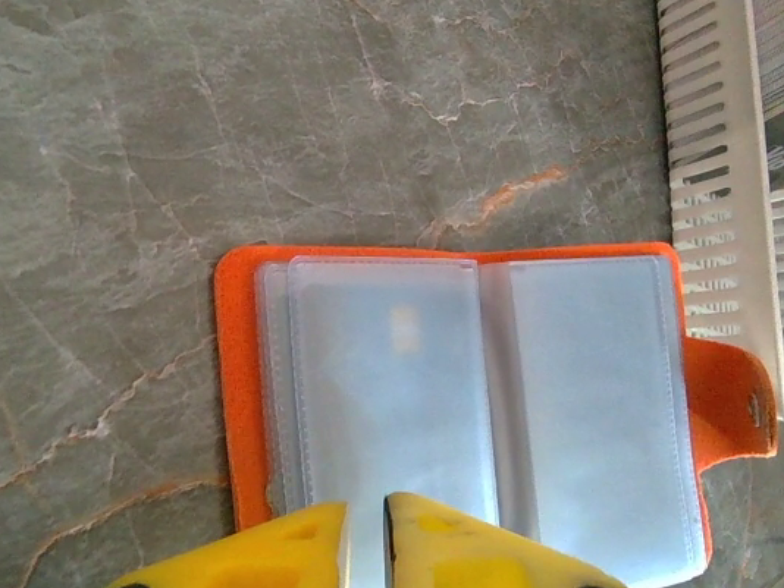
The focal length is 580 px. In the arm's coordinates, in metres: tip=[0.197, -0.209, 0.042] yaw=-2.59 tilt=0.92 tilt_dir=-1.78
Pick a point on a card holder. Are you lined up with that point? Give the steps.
Card holder: at (479, 384)
Spot straight below the gripper: (271, 504)
Error right in the picture ~ 0.054 m
Error up in the picture ~ 0.024 m
Picture right, in the arm's axes = (cos(yaw), sin(yaw)) = (cos(-2.59), sin(-2.59)) = (-0.852, -0.524)
Picture up, in the arm's axes = (-sin(yaw), cos(yaw)) = (0.524, -0.852)
Move = error right * picture right + error up * picture up = 0.054 * (-0.852, -0.524) + 0.024 * (0.524, -0.852) = (-0.033, -0.049) m
Target = tip + move = (0.197, -0.209) + (-0.033, -0.049) = (0.164, -0.258) m
Distance to move = sqrt((-0.033)**2 + (-0.049)**2) = 0.059 m
Lined up (within 0.02 m)? 0.059 >= 0.02, so no
